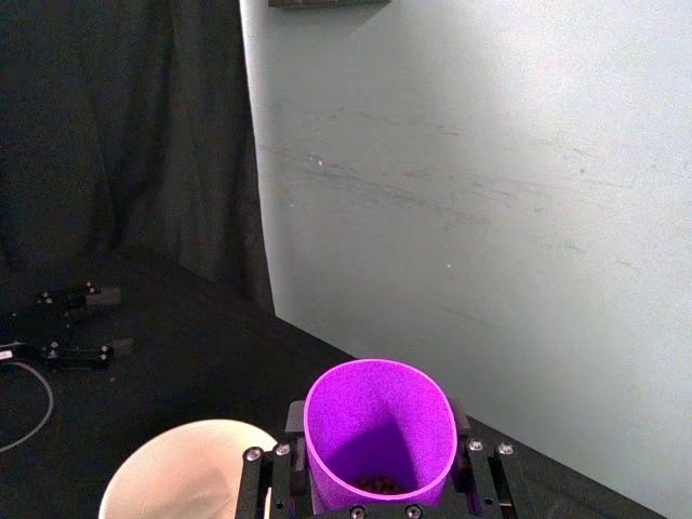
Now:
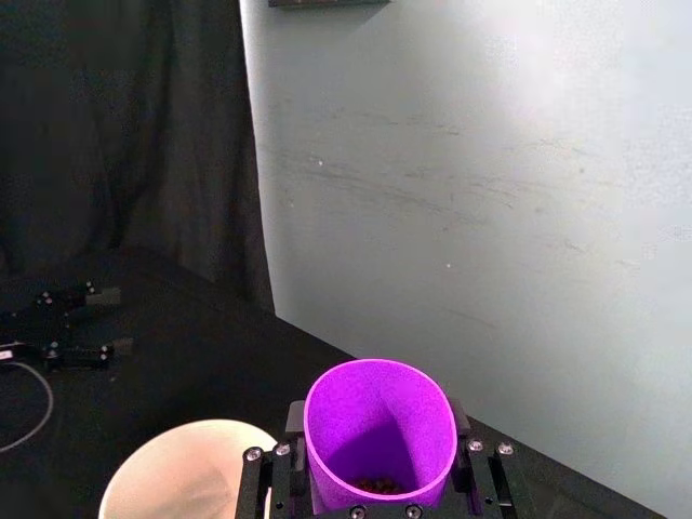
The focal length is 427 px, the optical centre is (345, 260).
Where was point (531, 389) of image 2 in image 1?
[531, 389]
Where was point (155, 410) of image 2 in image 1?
[154, 410]
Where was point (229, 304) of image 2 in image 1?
[229, 304]
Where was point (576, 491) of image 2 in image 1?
[577, 491]
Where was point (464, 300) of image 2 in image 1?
[464, 300]
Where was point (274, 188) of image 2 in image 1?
[273, 188]
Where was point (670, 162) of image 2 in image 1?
[671, 162]
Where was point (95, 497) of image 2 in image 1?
[95, 498]
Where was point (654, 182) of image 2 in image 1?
[655, 182]
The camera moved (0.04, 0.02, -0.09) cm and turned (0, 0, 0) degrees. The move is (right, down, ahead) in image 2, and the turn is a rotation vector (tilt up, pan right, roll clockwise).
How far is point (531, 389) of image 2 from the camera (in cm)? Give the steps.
Match in image 1: (531, 389)
Lens distortion: small
Without the rotation = (531, 389) rotated by (0, 0, 0) degrees = (531, 389)
Disparity in x = 531 - 531 = 0 px, too small to triangulate
Depth ~ 75.7 cm
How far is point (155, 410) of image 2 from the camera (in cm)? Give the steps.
Match in image 1: (154, 410)
Lens distortion: small
Without the rotation = (154, 410) rotated by (0, 0, 0) degrees = (154, 410)
Disparity in x = 154 - 155 = -1 px, too small to triangulate
Depth ~ 49.0 cm
